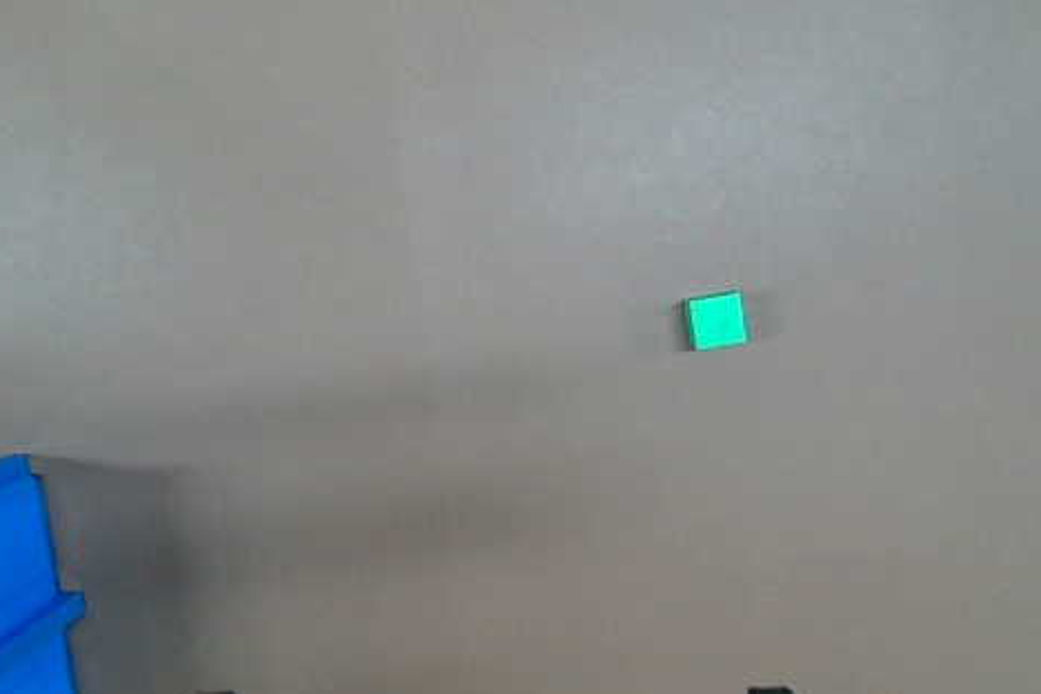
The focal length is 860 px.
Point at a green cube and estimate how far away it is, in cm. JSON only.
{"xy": [719, 321], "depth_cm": 60.5}
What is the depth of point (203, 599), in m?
0.688
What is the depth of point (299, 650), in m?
0.693
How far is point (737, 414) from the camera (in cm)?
65.0
